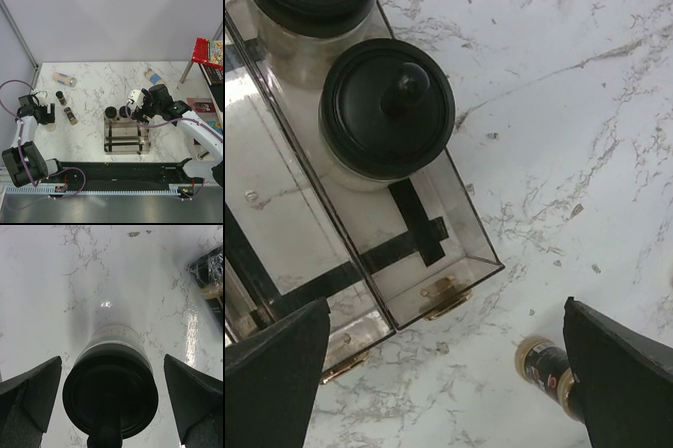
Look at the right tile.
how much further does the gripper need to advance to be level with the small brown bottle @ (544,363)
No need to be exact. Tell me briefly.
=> About 60 mm along the axis.
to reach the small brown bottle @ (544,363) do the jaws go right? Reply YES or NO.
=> YES.
